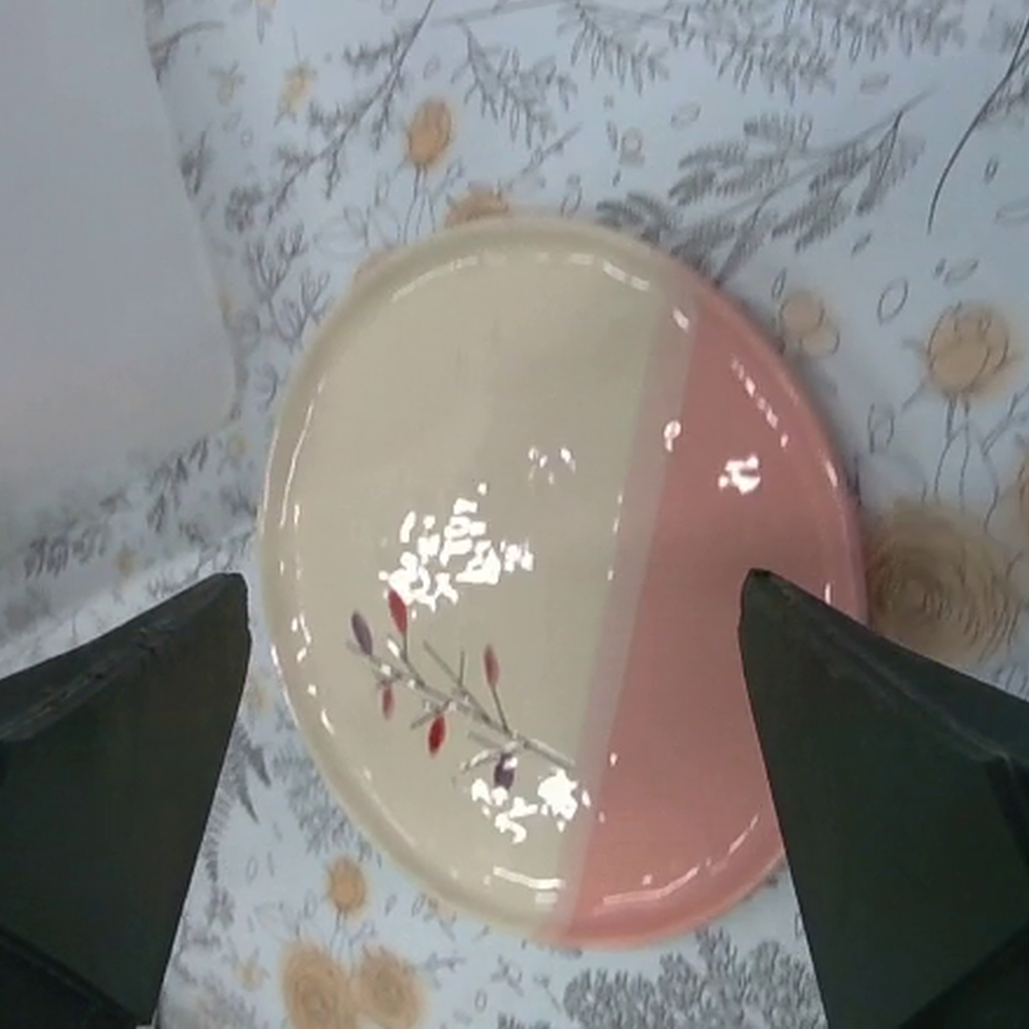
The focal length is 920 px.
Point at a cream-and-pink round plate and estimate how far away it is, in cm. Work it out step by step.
Position in the image: (543, 450)
Edges: (442, 896), (657, 252)
Size in pixels = sqrt((657 - 442)^2 + (896 - 252)^2) = 679 px
Real size ≈ 20.6 cm
Depth = focal length * real size / size in pixels = 920 * 20.6 / 679 = 27.9 cm
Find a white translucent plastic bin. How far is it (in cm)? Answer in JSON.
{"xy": [36, 228], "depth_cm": 27.8}
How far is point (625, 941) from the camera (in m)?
0.251
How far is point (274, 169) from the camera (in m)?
0.332
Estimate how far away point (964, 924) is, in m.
0.076
